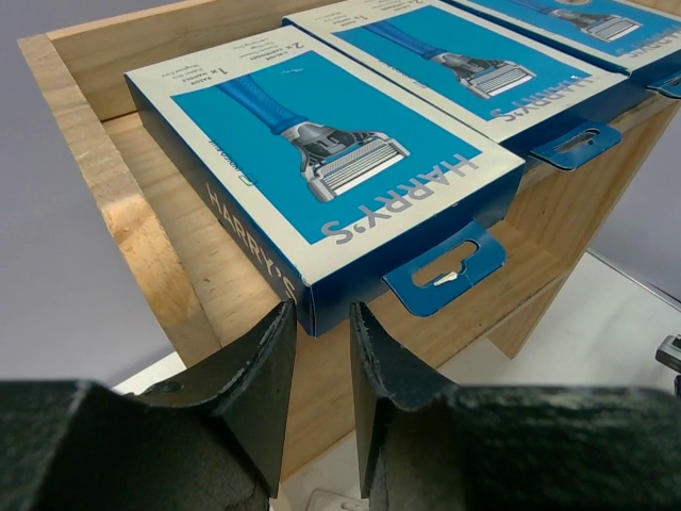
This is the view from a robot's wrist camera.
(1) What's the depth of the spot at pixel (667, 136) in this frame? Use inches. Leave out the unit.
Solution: 24.6
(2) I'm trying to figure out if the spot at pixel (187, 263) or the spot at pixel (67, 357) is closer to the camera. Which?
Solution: spot at pixel (187, 263)
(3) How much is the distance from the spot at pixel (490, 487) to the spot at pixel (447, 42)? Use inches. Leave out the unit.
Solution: 11.2
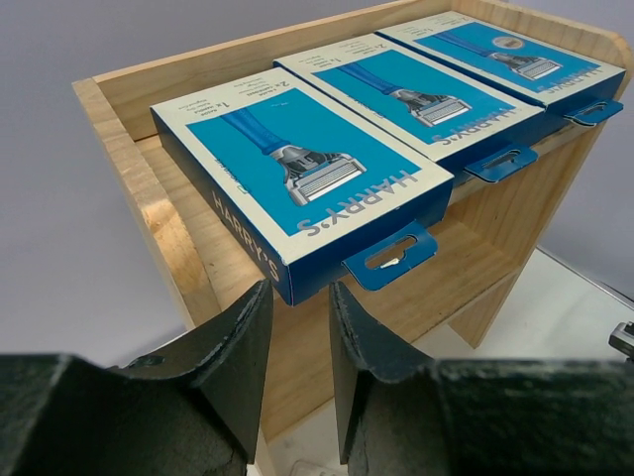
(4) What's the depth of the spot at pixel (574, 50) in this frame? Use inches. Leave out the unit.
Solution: 13.6
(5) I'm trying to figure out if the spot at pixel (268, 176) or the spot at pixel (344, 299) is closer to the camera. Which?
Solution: spot at pixel (344, 299)
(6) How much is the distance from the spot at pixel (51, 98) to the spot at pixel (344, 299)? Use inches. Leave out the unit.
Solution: 14.9
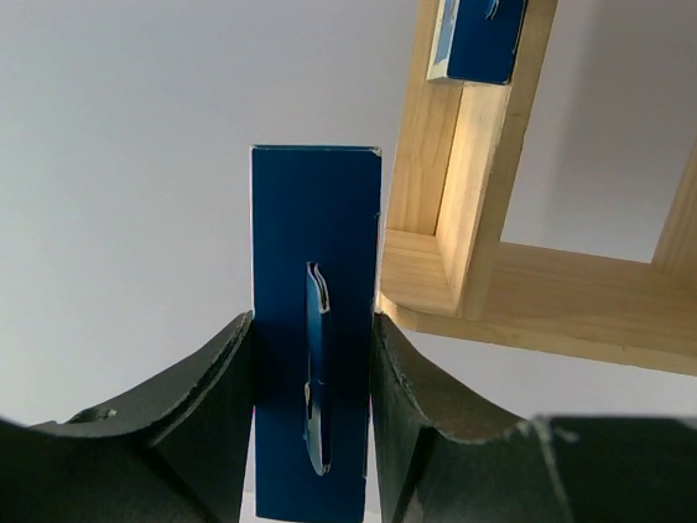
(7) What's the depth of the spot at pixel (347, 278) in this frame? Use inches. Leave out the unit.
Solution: 5.1
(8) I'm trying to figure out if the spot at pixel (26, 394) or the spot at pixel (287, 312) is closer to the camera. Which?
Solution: spot at pixel (287, 312)
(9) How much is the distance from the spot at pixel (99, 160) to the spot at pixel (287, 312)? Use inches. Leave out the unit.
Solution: 22.7
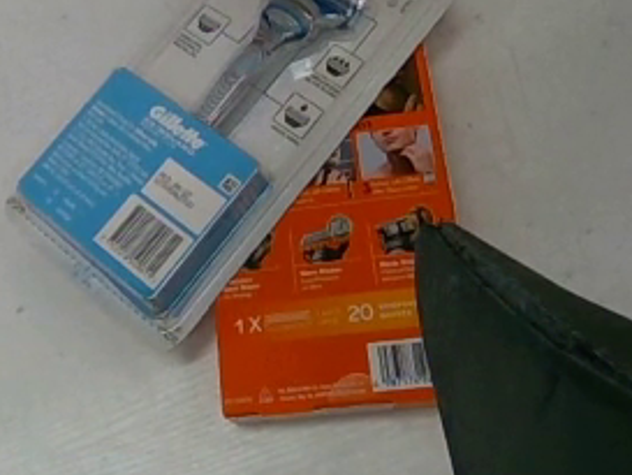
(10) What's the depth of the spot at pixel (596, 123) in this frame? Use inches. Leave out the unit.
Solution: 15.8
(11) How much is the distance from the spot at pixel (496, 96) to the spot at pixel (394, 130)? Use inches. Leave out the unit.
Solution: 2.2
